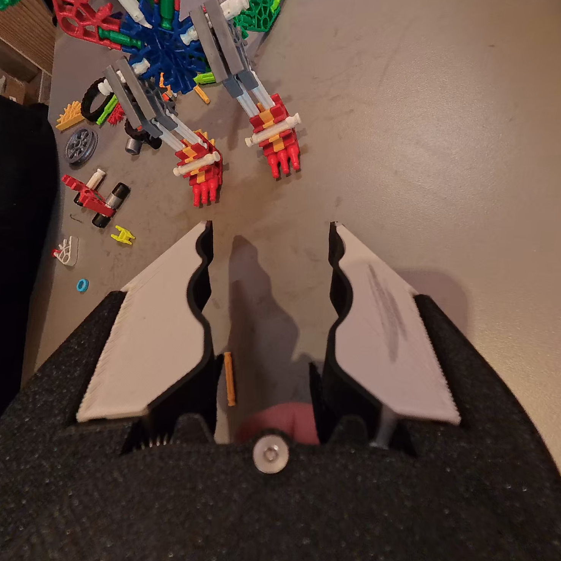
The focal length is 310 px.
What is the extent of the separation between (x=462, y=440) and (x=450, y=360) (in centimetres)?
1.9

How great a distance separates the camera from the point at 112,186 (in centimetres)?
24.4

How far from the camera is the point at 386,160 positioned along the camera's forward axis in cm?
15.1

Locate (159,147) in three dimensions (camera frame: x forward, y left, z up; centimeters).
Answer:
(22.9, 9.4, 10.4)

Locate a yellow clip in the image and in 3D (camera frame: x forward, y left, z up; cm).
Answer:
[122, 235], at (21.5, 11.3, 3.3)

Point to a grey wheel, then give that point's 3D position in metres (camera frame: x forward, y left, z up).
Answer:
(81, 146), at (0.270, 0.184, 0.125)

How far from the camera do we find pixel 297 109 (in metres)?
0.181

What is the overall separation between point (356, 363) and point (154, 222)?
0.185 metres

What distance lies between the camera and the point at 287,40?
0.196 m

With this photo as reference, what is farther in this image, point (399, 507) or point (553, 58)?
point (553, 58)

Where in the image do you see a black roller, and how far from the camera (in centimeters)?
(117, 191), 22.5 centimeters

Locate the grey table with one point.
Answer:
[442, 138]

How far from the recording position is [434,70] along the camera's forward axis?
14.9cm

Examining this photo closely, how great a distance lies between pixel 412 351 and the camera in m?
0.077

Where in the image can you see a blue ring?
(82, 285)

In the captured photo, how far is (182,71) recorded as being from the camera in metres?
0.139

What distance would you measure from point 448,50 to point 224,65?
113mm

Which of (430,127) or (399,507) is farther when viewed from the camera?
(430,127)

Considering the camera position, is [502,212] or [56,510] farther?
[502,212]

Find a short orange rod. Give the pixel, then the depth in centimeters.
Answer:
(229, 378), 15.8 centimeters

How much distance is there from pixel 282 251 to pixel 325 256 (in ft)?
0.080

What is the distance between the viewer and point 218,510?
48 millimetres

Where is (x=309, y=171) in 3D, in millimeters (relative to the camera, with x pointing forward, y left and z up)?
(168, -16, 62)
